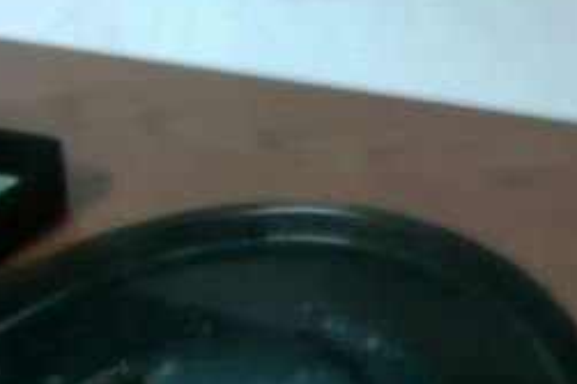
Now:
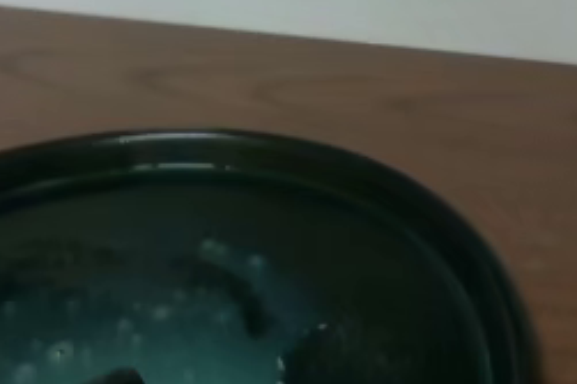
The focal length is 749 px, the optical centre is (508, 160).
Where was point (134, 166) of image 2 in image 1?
[264, 237]
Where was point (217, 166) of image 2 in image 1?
[338, 240]
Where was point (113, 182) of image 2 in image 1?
[245, 251]
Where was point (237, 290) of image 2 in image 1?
[356, 374]
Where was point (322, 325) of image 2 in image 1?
out of view
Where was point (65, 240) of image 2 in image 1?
[203, 309]
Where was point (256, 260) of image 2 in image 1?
[373, 342]
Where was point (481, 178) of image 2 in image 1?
out of view
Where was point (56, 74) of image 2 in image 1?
[194, 132]
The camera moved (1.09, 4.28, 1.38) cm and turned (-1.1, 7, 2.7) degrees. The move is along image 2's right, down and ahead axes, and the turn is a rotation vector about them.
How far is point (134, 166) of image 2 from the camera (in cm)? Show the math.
Match in image 1: (264, 237)
Lens distortion: small
Corrected for the turn = (264, 237) rotated by (1.1, -7, -2.7) degrees = (163, 240)
Shift in y = 240 − 166 = 74 px
Pixels from centre = 240 − 160 = 80 px
Depth = (focal length × move down − pixels from centre × move ahead) / shift = (749 × 4.28 − 80 × 1.38) / 74 = (3205.72 − 110.4) / 74 = 3095.32 / 74 = 41.8 cm
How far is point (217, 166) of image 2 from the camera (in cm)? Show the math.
Match in image 1: (338, 240)
Lens distortion: small
Corrected for the turn = (338, 240) rotated by (1.1, -7, -2.7) degrees = (243, 238)
Shift in y = 238 − 166 = 72 px
Pixels from centre = 238 − 160 = 78 px
Depth = (focal length × move down − pixels from centre × move ahead) / shift = (749 × 4.28 − 78 × 1.38) / 72 = (3205.72 − 107.64) / 72 = 3098.08 / 72 = 43.0 cm
